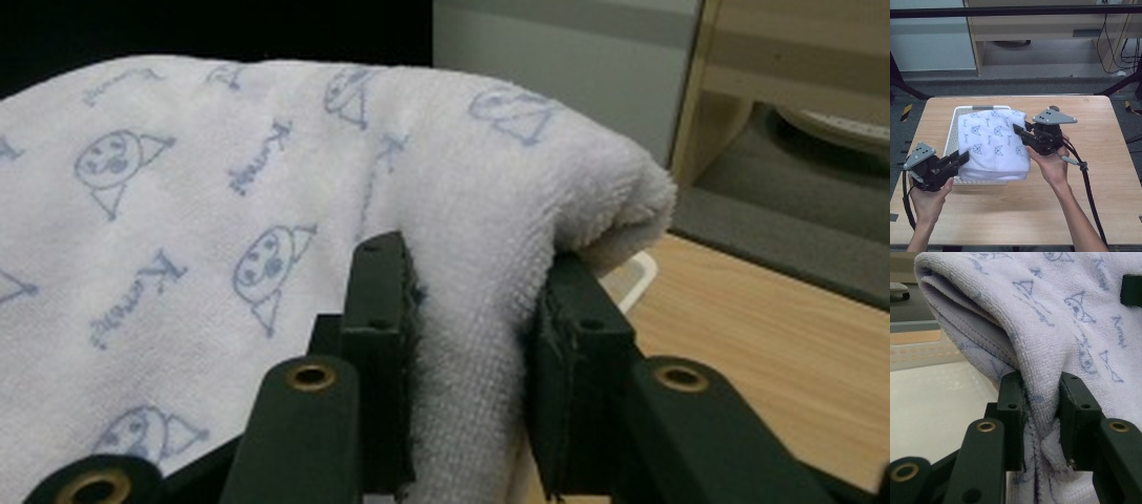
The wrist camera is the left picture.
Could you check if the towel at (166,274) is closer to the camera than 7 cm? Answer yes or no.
No.

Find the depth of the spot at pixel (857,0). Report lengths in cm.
Approximately 110.8 cm.

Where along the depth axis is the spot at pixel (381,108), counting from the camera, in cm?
The spot at pixel (381,108) sits about 13.9 cm away.

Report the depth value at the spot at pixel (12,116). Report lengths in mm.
It's roughly 164 mm from the lens.

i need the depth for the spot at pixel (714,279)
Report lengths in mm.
Around 454 mm.

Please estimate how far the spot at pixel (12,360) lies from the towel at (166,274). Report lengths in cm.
approx 3.5 cm

